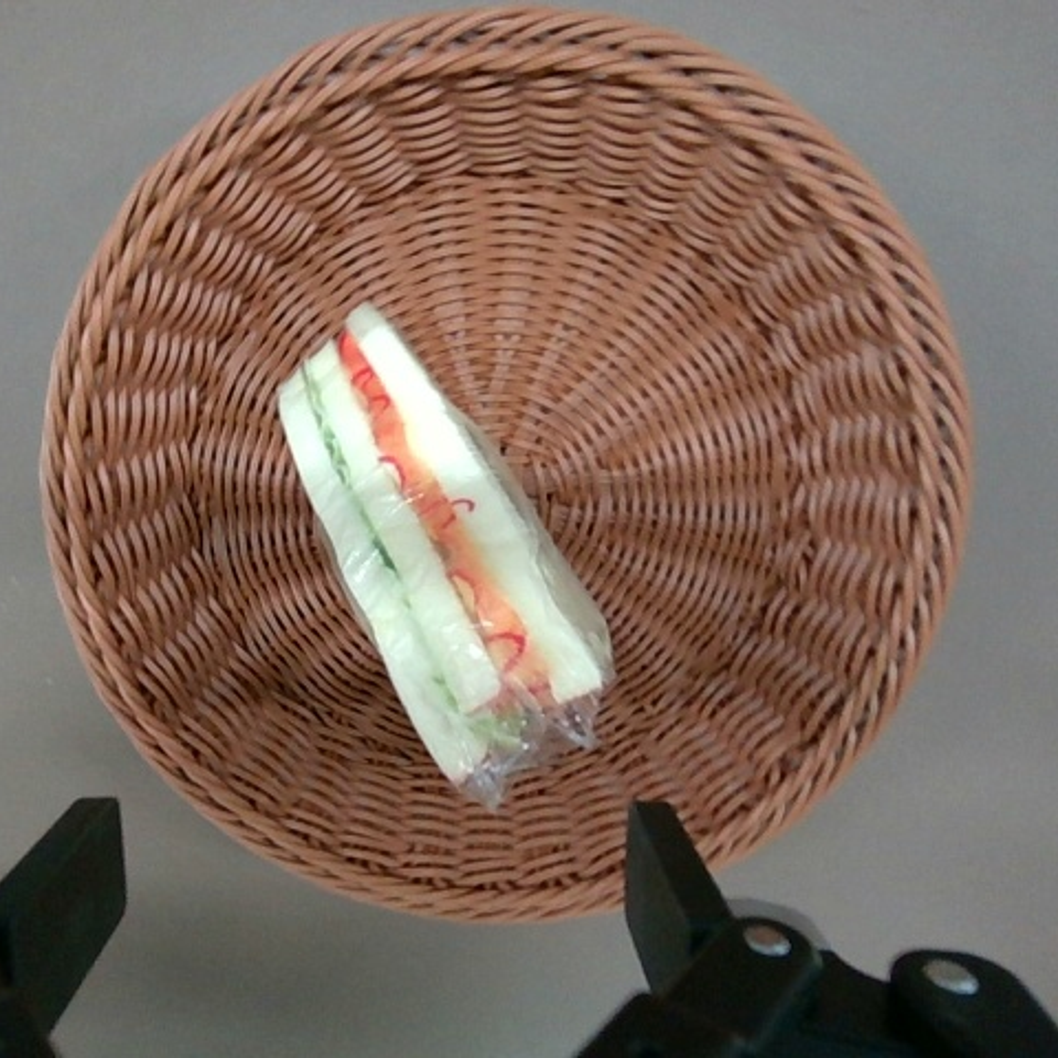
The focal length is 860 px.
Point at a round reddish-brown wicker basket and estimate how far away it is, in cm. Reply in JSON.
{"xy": [792, 353], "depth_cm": 29.0}
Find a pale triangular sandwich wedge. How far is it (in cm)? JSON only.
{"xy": [435, 552], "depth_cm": 22.8}
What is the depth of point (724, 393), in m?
0.30
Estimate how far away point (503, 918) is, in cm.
30.6
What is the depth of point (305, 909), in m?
0.37
